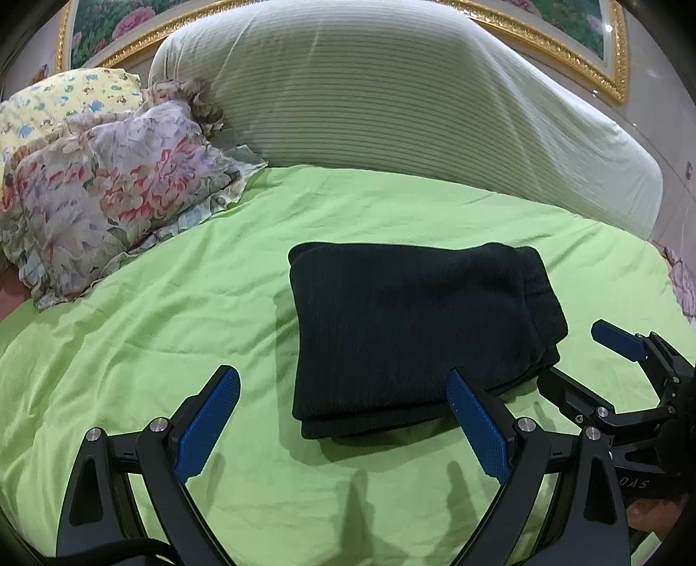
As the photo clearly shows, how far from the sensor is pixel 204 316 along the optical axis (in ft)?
0.771

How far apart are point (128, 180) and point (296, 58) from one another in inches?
12.59

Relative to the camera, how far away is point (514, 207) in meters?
0.382

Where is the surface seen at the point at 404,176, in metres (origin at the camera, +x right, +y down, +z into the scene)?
(0.101, -0.182, 0.406)

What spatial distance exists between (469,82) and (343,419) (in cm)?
49.7

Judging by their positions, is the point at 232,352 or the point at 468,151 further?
the point at 468,151

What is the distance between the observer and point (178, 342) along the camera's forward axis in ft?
0.692

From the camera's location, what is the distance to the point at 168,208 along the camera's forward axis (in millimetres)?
333

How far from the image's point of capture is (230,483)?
5.64 inches

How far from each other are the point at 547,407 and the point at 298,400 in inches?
8.61

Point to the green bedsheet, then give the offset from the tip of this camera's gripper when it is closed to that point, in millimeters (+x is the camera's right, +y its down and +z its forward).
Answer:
(174, 305), offset (-167, -18, 101)

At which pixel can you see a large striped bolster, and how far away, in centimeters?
(392, 96), 35.0 centimeters

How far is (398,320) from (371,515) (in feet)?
0.459

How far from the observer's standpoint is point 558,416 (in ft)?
0.545

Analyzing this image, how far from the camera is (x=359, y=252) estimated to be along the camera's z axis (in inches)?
7.79

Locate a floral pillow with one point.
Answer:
(109, 205)

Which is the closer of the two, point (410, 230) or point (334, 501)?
point (334, 501)

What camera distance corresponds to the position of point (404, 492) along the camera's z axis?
14.6 centimetres

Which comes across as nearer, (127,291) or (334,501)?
(334,501)

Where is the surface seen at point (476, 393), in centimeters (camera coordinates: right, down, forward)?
(4.8, 3.8, 8.4)
